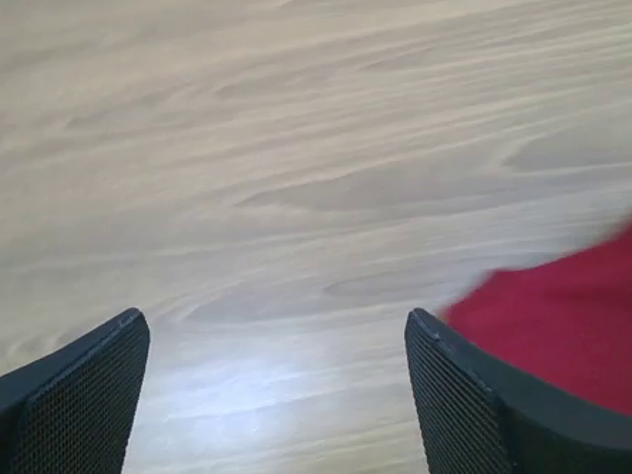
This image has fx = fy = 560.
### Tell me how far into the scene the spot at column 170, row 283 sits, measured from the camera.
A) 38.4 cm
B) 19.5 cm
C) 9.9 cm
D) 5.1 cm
A)

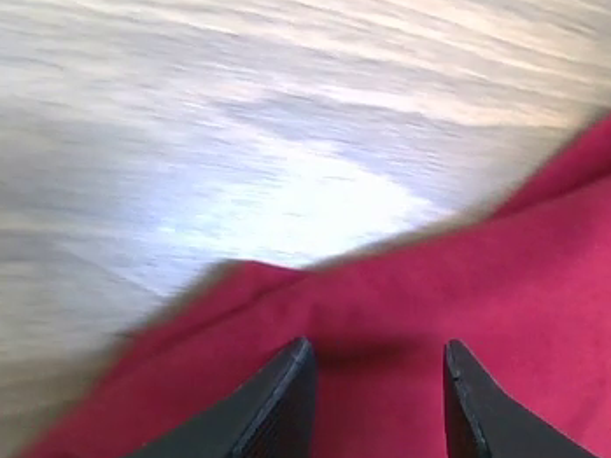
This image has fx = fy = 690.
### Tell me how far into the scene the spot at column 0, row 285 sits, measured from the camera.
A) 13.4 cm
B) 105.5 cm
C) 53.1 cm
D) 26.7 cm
A)

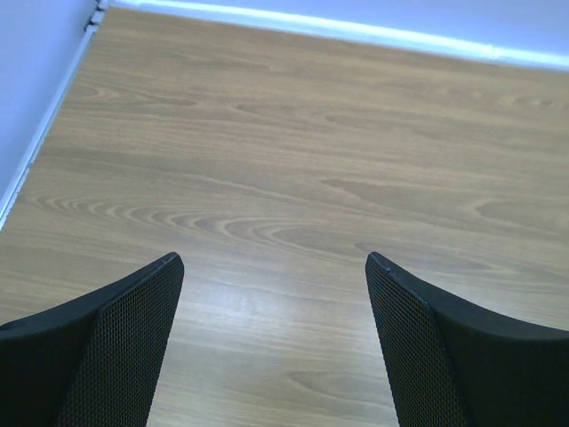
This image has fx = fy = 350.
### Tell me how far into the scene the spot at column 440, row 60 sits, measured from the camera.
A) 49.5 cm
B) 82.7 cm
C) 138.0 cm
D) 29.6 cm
A)

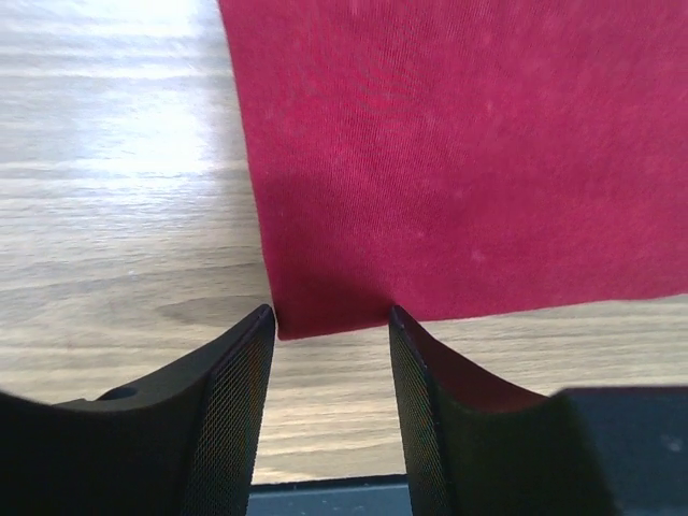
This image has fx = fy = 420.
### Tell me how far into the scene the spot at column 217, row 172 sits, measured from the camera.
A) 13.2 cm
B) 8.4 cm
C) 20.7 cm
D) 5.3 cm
A)

